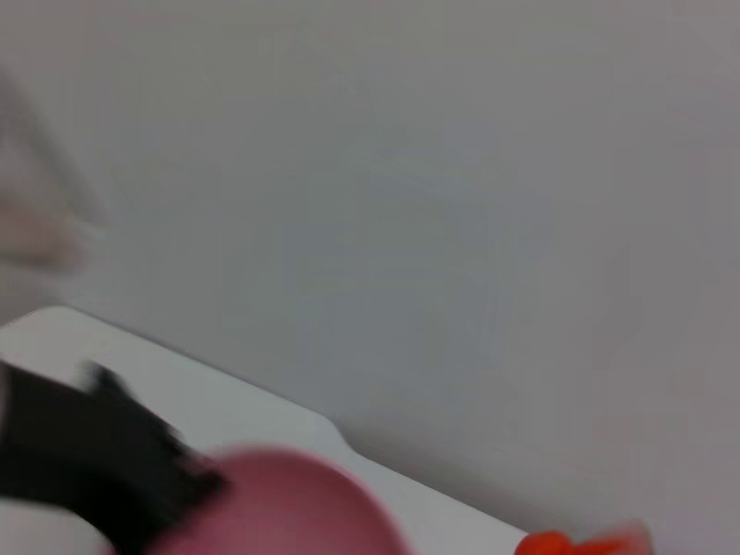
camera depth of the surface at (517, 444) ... 20.1 inches.
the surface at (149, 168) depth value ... 22.9 inches.
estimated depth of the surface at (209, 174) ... 21.8 inches.
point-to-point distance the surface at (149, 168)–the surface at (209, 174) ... 2.5 inches.
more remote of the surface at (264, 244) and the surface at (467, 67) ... The surface at (264, 244).
